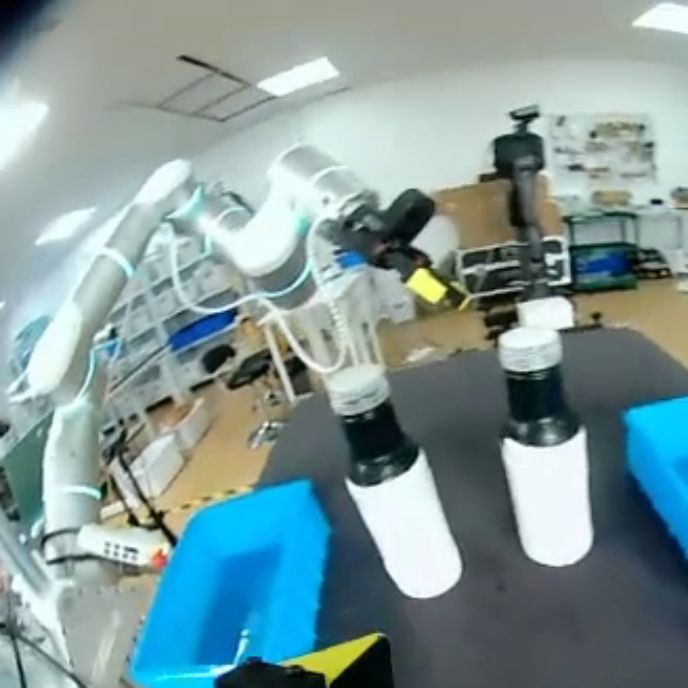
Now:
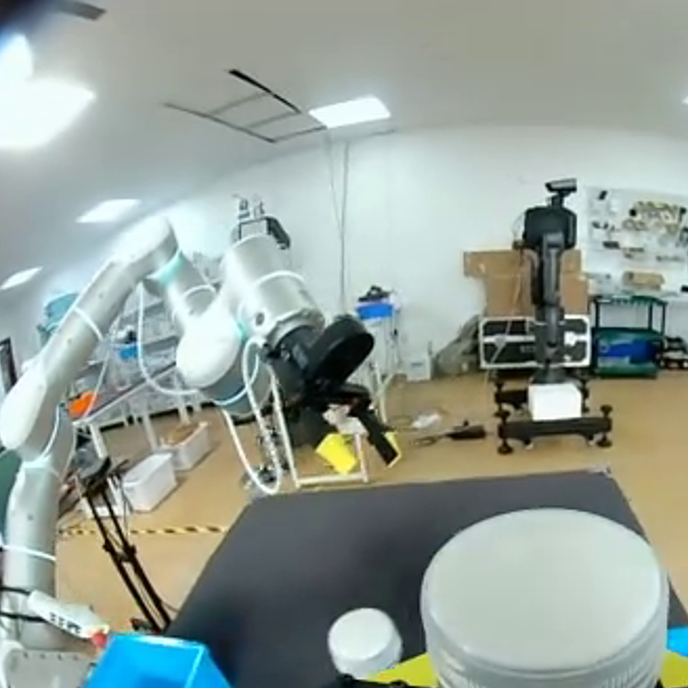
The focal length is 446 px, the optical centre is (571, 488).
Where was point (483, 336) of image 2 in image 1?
[462, 269]
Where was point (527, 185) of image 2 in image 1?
[485, 121]
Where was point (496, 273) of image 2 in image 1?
[466, 208]
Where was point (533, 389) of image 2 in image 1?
[523, 306]
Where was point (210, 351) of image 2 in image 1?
[272, 243]
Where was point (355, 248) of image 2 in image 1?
hidden
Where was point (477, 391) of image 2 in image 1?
[464, 320]
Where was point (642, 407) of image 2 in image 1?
[628, 315]
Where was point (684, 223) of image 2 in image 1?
[645, 139]
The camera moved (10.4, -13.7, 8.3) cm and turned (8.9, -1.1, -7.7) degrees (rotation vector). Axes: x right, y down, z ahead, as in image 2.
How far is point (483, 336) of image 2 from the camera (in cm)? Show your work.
Match in image 1: (462, 269)
Lens distortion: too large to triangulate
Depth by eye ≈ 351.0 cm
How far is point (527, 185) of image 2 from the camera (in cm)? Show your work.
Match in image 1: (485, 121)
Lens distortion: too large to triangulate
Depth by eye ≈ 343.3 cm
